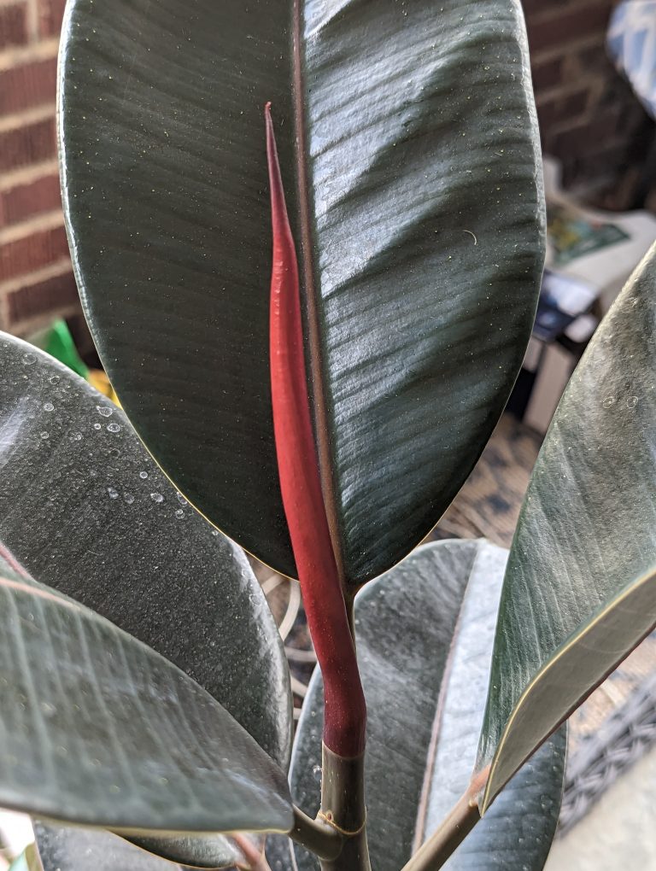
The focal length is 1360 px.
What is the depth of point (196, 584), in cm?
39.6
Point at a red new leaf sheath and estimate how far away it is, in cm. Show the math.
Pixel: (307, 490)
Edges: (265, 109), (343, 751)
Apparent span = sqrt((343 - 265)**2 + (751 - 109)**2) = 647 px
True span ~ 16.5 cm
Depth = focal length * true span / apparent span = 1360 * 16.5 / 647 = 34.7 cm
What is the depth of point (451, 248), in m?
0.365
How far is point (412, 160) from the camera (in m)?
0.363
